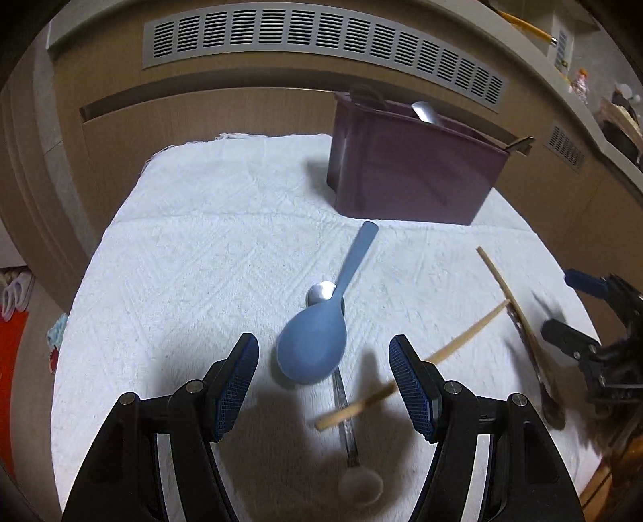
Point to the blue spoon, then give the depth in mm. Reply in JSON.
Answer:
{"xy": [317, 341], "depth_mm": 120}

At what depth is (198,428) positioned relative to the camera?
54 millimetres

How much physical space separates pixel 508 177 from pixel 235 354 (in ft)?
2.030

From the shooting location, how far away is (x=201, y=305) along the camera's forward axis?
14.7 cm

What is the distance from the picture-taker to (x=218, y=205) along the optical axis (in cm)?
21.3

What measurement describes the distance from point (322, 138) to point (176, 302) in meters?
0.306

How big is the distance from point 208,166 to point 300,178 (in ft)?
0.386

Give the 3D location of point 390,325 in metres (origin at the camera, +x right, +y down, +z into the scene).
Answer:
(0.046, 0.036, 0.160)

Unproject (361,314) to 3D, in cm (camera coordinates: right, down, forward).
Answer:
(2.6, 2.9, 16.2)

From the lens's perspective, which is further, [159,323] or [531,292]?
[531,292]

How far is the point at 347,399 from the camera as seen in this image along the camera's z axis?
0.124 meters

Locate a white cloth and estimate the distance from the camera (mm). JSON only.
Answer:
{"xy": [209, 224], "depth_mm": 196}

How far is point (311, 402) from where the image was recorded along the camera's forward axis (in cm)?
12.0

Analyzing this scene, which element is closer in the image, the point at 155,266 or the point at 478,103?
the point at 155,266

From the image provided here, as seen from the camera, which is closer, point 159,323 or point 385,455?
point 385,455

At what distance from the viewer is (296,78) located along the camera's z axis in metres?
0.266

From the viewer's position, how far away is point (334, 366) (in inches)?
4.75

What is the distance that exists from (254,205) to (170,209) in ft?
0.283

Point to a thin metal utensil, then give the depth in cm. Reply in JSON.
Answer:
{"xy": [349, 439], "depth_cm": 10.9}

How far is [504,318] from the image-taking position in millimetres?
177
